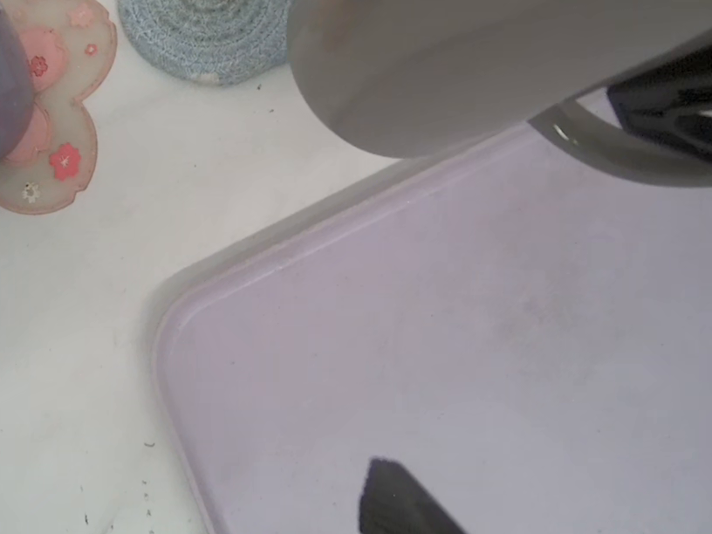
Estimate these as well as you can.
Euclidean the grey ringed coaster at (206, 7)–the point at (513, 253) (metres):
0.187
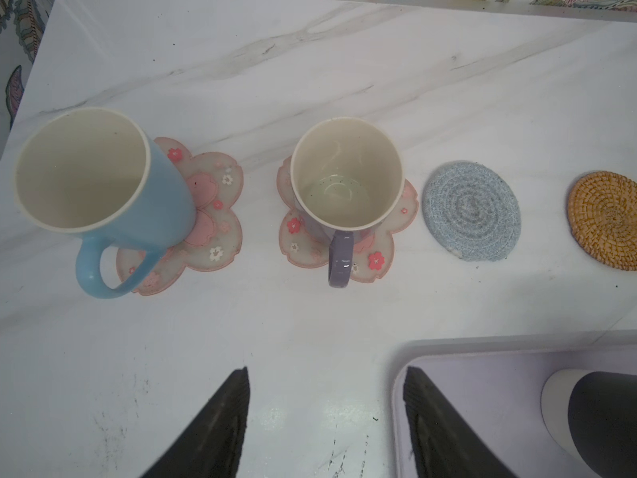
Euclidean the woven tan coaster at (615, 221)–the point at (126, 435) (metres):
0.524
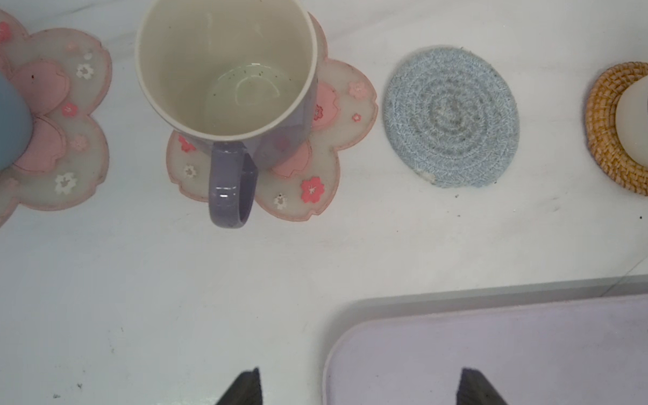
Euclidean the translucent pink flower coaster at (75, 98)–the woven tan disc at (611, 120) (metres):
0.402
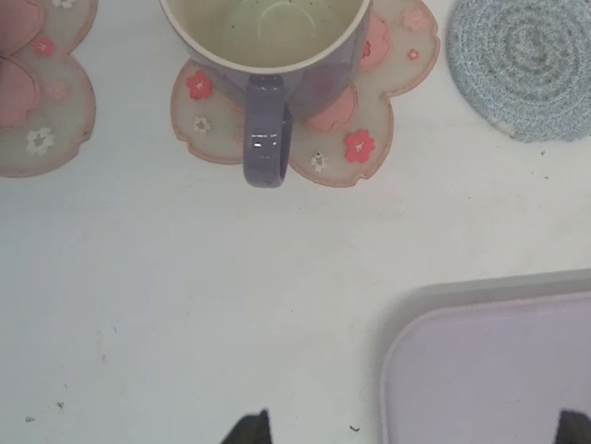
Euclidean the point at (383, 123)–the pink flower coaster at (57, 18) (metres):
0.182
